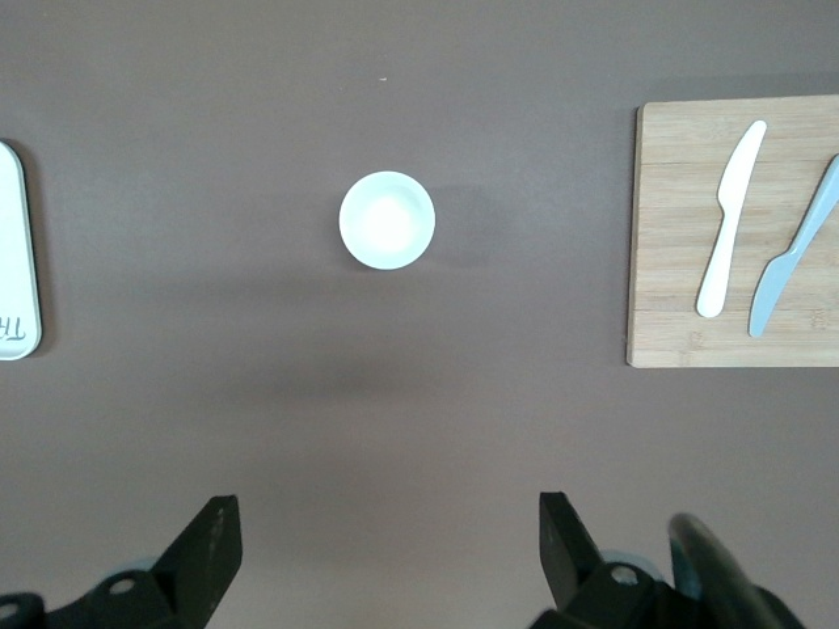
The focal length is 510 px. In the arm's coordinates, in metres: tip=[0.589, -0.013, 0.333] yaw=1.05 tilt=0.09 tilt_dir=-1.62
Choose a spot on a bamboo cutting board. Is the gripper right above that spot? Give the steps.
Bamboo cutting board: at (686, 140)
Where the gripper would land: (434, 324)
Error right in the picture ≈ 0.223 m
Error up in the picture ≈ 0.165 m
Picture right, in the arm's axes = (cos(yaw), sin(yaw)) = (cos(1.05), sin(1.05)) = (0.498, 0.867)
Picture up, in the arm's axes = (-sin(yaw), cos(yaw)) = (-0.867, 0.498)
Move = error right * picture right + error up * picture up = 0.223 * (0.498, 0.867) + 0.165 * (-0.867, 0.498) = (-0.032, 0.276) m
New position = tip + move = (0.589, -0.013) + (-0.032, 0.276) = (0.557, 0.263) m
Length of the move = sqrt((-0.032)^2 + 0.276^2) = 0.278 m
Lined up (within 0.02 m)? 0.278 >= 0.02, so no
